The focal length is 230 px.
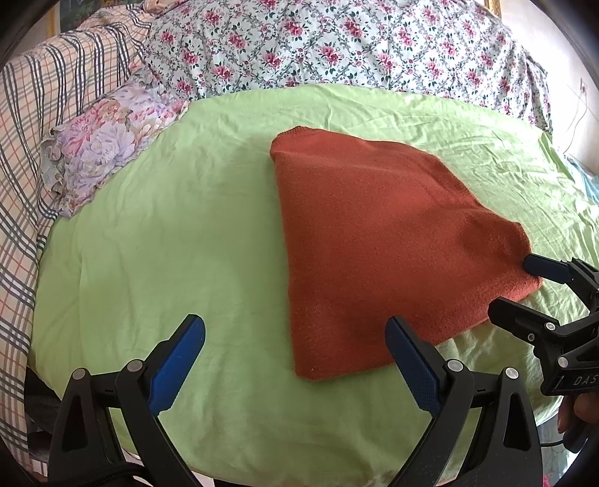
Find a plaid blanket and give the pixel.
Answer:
[34, 124]

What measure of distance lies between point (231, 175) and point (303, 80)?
0.41 metres

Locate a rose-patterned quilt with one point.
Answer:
[337,41]

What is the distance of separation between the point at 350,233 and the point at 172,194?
294 mm

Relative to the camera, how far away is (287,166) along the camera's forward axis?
28.1 cm

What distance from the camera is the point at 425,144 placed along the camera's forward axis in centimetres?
37.9

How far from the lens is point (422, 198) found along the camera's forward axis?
8.87 inches

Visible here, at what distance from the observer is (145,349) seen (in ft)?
0.57

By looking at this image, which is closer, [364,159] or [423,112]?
[364,159]

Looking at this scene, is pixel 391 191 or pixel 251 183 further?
pixel 251 183

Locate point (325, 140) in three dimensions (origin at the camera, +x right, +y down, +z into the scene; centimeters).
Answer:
(4.7, -17.5, 33.6)

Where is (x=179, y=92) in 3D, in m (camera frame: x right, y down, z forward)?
(-0.364, -0.500, 0.537)

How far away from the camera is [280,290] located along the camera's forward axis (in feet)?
0.70

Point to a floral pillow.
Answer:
[109,139]

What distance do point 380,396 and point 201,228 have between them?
267mm

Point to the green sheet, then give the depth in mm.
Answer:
(180, 232), 275 mm

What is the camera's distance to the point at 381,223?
207 mm

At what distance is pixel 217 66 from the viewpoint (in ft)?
1.56

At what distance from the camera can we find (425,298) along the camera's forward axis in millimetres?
162

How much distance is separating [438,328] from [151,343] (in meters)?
0.26

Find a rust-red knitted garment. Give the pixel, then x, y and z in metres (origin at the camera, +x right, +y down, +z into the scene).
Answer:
[378, 240], at (0.074, -0.009, 0.196)

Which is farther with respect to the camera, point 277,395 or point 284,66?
point 284,66
